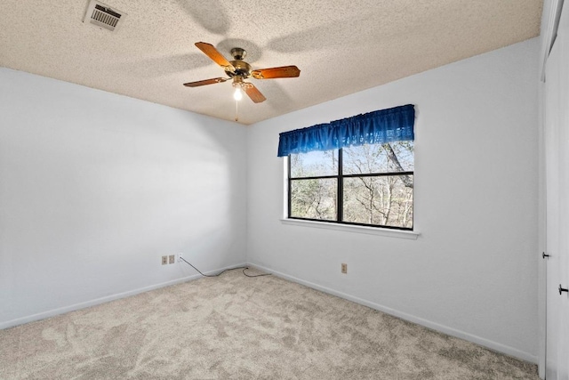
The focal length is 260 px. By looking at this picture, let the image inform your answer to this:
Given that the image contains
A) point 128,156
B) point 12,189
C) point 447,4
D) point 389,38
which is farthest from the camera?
point 128,156

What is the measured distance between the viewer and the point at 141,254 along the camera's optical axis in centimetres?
334

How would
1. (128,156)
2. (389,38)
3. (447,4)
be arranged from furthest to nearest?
(128,156)
(389,38)
(447,4)

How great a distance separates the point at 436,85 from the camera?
2.46 metres

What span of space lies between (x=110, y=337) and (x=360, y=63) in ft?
10.9

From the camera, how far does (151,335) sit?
2328 millimetres

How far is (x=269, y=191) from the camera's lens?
4.16 metres

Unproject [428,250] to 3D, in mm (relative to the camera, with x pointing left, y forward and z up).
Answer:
(-1384, 2492, -579)

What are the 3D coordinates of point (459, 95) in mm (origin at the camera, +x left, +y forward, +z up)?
(-1563, 2328, 843)

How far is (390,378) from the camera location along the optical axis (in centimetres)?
181

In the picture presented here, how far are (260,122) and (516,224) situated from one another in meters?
3.49

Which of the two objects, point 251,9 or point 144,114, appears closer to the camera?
point 251,9

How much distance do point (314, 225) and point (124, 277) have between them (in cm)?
245

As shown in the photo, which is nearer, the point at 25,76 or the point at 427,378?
the point at 427,378

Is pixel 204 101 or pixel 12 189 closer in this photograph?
pixel 12 189

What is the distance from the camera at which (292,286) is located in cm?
354

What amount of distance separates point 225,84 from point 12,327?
10.3 feet

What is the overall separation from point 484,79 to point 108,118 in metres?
3.88

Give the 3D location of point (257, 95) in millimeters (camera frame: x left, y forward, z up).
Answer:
(251, 2412, 874)

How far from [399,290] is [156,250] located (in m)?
3.01

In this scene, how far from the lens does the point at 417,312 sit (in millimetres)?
2549

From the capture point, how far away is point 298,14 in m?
1.72

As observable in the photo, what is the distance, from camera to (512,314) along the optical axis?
205 centimetres
